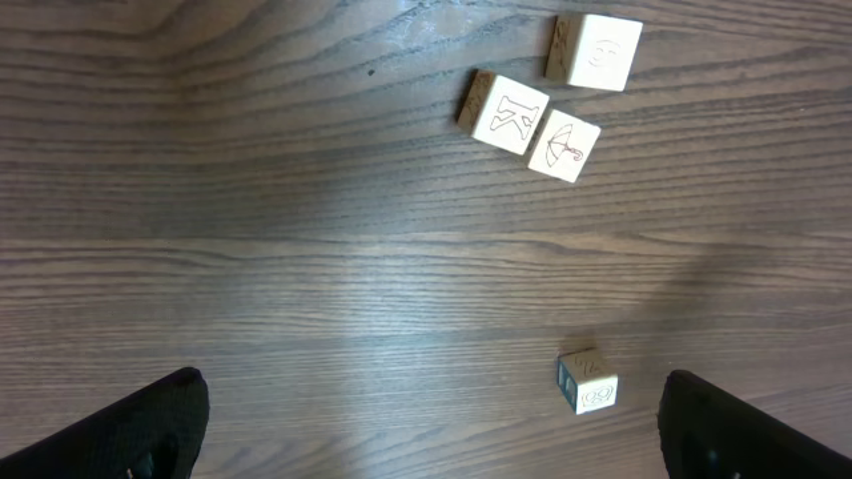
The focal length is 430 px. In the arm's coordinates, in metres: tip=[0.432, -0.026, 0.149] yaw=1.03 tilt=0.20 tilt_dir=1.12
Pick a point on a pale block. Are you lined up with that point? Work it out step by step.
Pale block: pixel (503, 105)
Spot straight below the gripper: (369, 182)
Error right in the picture ≈ 0.060 m
Error up in the picture ≈ 0.043 m
Picture right, in the arm's axes = (cos(yaw), sin(yaw)) = (cos(1.03), sin(1.03)) = (0.515, 0.857)
Picture up, in the arm's axes = (-sin(yaw), cos(yaw)) = (-0.857, 0.515)
Move = error right × picture right + error up × picture up = 0.060 × (0.515, 0.857) + 0.043 × (-0.857, 0.515) = (-0.006, 0.074) m
New position = tip + move = (0.432, -0.026) + (-0.006, 0.074) = (0.426, 0.048) m
Distance to move = √((-0.006)² + 0.074²) = 0.074 m
Lined up (within 0.02 m)? 0.074 ≥ 0.02, so no
